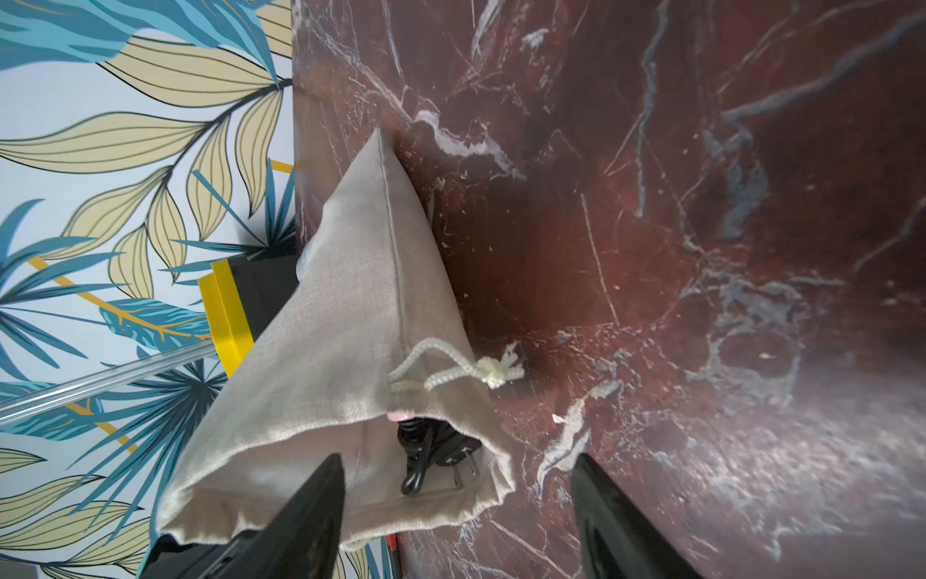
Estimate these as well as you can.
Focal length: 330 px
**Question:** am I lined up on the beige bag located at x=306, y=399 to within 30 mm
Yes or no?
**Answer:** No

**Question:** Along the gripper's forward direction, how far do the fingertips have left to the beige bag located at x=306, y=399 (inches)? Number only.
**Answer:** 1.0

